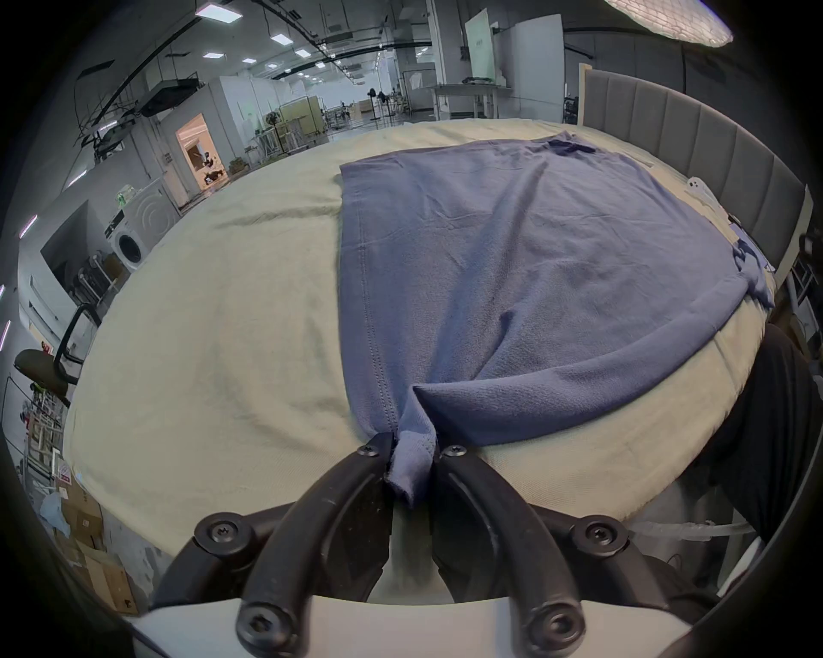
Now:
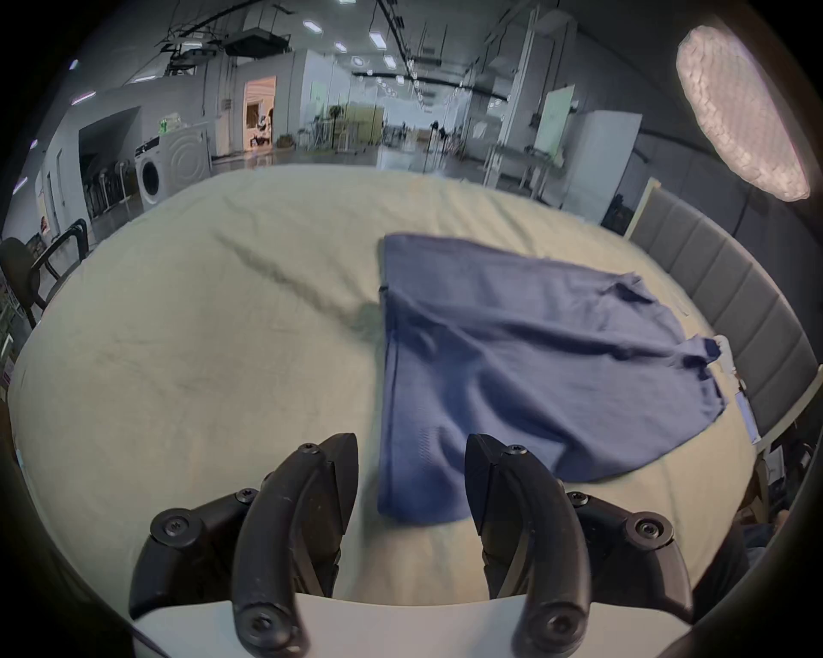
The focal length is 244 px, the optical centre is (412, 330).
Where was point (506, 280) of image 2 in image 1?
[436, 160]
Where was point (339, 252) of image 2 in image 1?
[308, 190]
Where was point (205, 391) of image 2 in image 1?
[234, 275]
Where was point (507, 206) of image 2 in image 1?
[446, 126]
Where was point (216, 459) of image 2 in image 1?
[244, 295]
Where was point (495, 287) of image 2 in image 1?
[425, 164]
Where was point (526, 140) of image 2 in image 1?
[463, 74]
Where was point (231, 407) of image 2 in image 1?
[253, 270]
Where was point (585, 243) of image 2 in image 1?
[525, 131]
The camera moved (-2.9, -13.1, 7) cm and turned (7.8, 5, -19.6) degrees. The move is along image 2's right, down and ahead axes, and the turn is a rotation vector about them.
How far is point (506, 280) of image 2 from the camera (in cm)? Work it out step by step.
Same point in image 1: (436, 160)
Lens distortion: too large to triangulate
Depth by eye ≈ 27.7 cm
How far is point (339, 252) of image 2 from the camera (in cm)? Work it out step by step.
Same point in image 1: (308, 190)
Lens distortion: too large to triangulate
Depth by eye ≈ 27.0 cm
